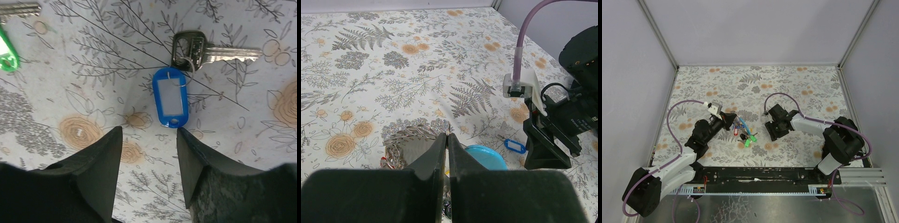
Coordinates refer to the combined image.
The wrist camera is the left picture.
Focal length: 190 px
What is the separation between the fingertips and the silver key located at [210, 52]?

7.2 centimetres

